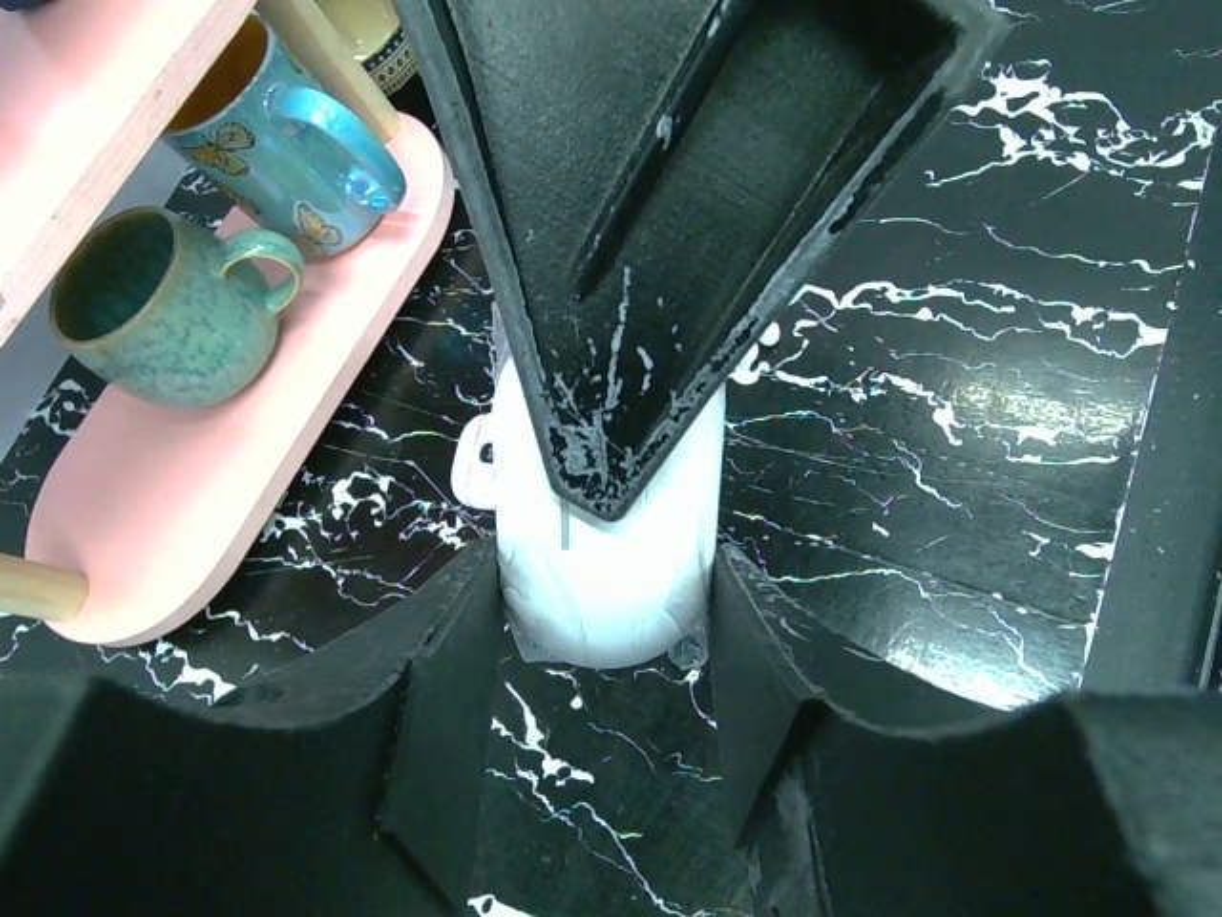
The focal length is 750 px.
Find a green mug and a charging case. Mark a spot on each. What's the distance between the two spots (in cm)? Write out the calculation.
Green mug: at (163, 308), depth ≈ 38.8 cm
Charging case: at (613, 574), depth ≈ 12.6 cm
Offset in the image plane ≈ 25.7 cm
Depth offset = 38.8 - 12.6 = 26.2 cm
Total distance = √(offset in the image plane² + depth offset²) = √(25.7² + 26.2²) = 36.7 cm
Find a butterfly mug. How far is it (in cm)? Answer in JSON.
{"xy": [285, 142], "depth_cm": 39.8}
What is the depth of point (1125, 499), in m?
0.315
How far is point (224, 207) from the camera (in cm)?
58.1
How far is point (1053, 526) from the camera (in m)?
0.319
